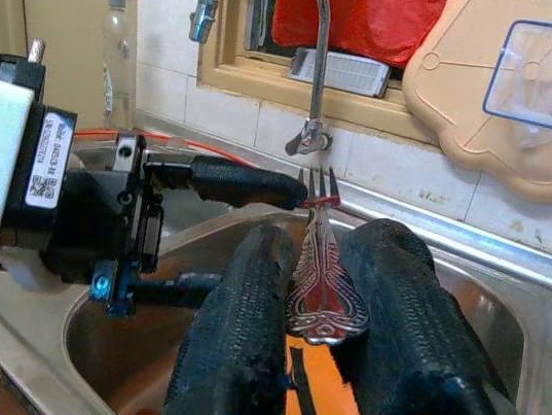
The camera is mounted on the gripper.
- The surface at (268, 295) is how far from the camera?
A) 2.7 inches B) 7.6 inches C) 4.5 inches D) 1.6 inches
- A
- distance from camera to the silver fork @ (321, 283)?
A) 1.1 inches B) 2.0 inches C) 6.6 inches D) 3.6 inches
- D
- Need the closer of the surface at (19, 141) and the surface at (359, 2) to the camera.
A) the surface at (19, 141) B) the surface at (359, 2)
- A
- distance camera the surface at (486, 127)
A) 5.2 inches B) 12.7 inches C) 19.9 inches D) 8.1 inches
- C
- Compared to the surface at (224, 327), how much farther from the lens is the surface at (207, 15)?
A) 18.6 inches B) 31.7 inches
- A
- distance from camera to the surface at (370, 18)?
A) 23.9 inches B) 9.5 inches C) 15.0 inches D) 6.0 inches
- A
- How far is the silver fork @ (321, 283) from the surface at (370, 18)?
A) 11.8 inches B) 24.1 inches
- B
- Between the surface at (268, 295) and the surface at (19, 141), what's the distance?
A) 3.9 inches B) 5.5 inches C) 11.0 inches D) 7.8 inches
- A
